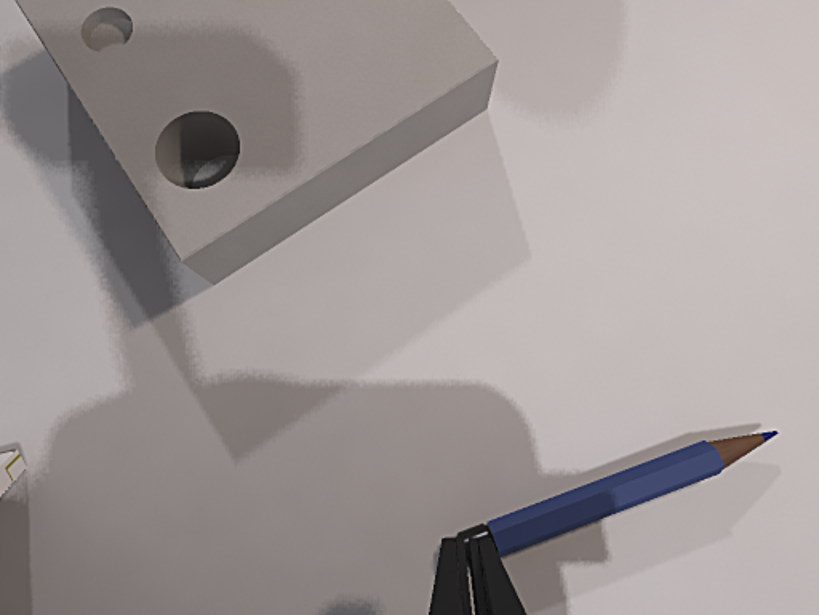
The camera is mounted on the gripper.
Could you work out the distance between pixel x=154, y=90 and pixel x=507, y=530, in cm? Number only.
14.3
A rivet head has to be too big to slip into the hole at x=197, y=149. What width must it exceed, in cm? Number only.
2.2
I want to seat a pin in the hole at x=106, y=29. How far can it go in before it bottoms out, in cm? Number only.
0.4
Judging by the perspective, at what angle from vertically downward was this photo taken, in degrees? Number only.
12
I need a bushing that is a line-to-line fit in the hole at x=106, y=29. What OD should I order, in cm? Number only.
1.4
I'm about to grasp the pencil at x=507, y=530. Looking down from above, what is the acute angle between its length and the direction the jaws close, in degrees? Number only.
19
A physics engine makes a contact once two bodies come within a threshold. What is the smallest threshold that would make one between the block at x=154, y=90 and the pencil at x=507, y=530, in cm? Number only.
9.2
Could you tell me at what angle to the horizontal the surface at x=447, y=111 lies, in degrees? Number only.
90
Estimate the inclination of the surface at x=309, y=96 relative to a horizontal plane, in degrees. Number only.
0
